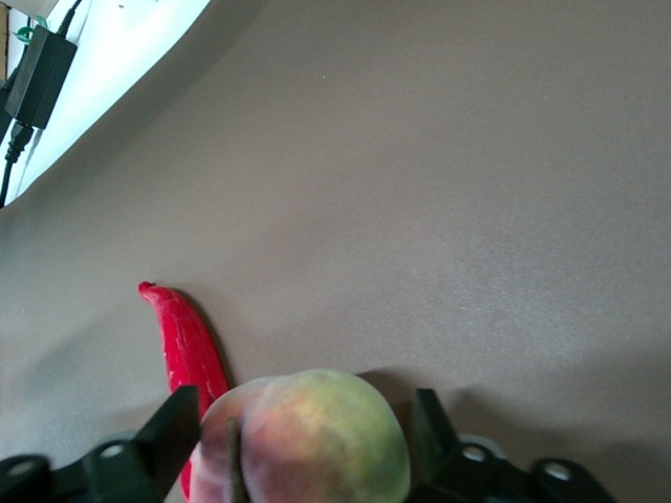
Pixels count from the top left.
Q1. Do you see a peach anywhere? (yes/no)
A1. Yes

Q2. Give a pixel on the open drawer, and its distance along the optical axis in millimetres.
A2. Not in this picture

Q3. Report the depth value at pixel (102, 389).
A3. 309mm

